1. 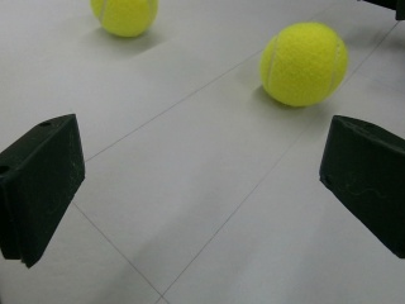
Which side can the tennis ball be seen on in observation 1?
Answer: Right.
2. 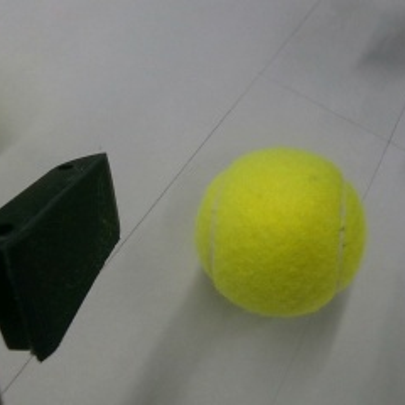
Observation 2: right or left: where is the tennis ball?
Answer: Right.
